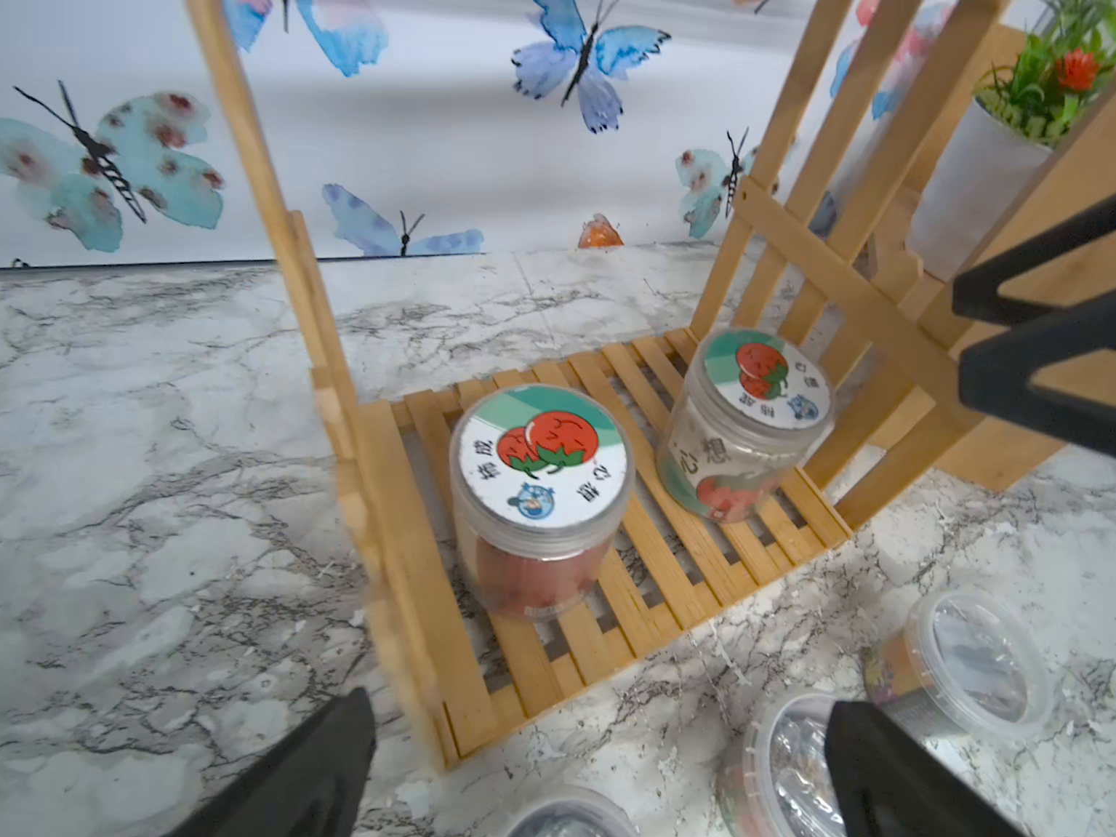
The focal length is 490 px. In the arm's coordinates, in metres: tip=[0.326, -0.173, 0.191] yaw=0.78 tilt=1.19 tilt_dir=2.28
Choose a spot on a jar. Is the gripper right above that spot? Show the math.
Jar: pixel (540, 449)
Where the gripper would land: (539, 805)
Error right in the picture ≈ -0.013 m
Error up in the picture ≈ 0.117 m
Picture right, in the arm's axes = (cos(yaw), sin(yaw)) = (cos(0.78), sin(0.78)) = (0.711, 0.703)
Picture up, in the arm's axes = (-sin(yaw), cos(yaw)) = (-0.703, 0.711)
Move = error right × picture right + error up × picture up = -0.013 × (0.711, 0.703) + 0.117 × (-0.703, 0.711) = (-0.091, 0.074) m
Goal = tip + move = (0.326, -0.173) + (-0.091, 0.074) = (0.235, -0.099) m
Distance to move = √((-0.091)² + 0.074²) = 0.117 m
Lined up (within 0.02 m)? 0.117 ≥ 0.02, so no
